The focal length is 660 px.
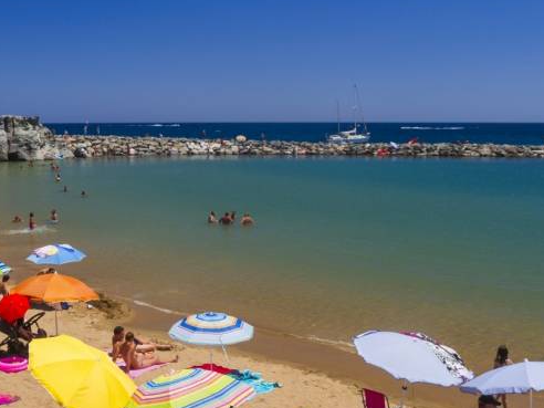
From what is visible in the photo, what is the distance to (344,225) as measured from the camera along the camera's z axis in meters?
29.9

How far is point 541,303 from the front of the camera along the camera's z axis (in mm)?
17328

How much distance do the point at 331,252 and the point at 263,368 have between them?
11660 millimetres

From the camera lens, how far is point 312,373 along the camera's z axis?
11.9 metres

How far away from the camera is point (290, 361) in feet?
41.6

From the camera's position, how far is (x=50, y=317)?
14.1 metres

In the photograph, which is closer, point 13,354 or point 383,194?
point 13,354

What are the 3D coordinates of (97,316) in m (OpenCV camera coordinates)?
(-3.96, 2.57, 14.65)

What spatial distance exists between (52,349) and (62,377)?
0.56 meters

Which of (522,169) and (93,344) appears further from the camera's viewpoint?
(522,169)

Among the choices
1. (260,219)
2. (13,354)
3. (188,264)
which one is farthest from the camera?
(260,219)

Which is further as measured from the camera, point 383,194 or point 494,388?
point 383,194

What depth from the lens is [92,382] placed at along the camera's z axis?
6.57 m

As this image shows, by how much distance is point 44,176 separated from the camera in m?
48.4

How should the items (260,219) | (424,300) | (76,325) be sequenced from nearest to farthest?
(76,325)
(424,300)
(260,219)

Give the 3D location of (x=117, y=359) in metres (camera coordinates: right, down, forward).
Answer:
(-2.61, 2.65, 10.91)

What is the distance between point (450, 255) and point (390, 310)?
25.2 ft

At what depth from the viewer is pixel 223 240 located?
83.3 feet

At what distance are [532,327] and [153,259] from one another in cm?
1147

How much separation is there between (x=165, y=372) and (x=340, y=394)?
116 inches

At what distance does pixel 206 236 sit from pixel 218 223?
295 cm

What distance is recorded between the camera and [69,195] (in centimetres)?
3804

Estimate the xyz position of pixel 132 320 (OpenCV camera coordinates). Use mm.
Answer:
(-3196, 2661, 14803)
